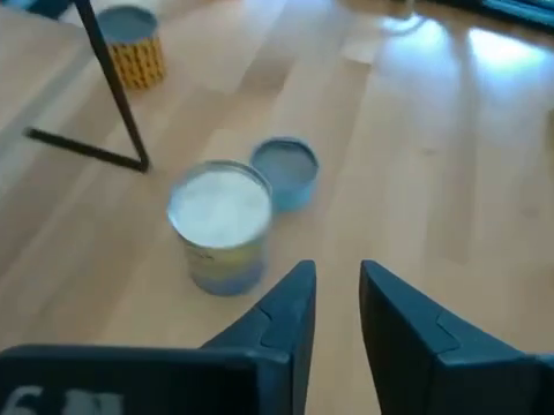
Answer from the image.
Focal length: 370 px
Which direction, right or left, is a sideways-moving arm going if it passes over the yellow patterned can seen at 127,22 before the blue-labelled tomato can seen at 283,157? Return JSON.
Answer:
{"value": "right"}
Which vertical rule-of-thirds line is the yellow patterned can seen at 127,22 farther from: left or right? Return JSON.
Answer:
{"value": "right"}
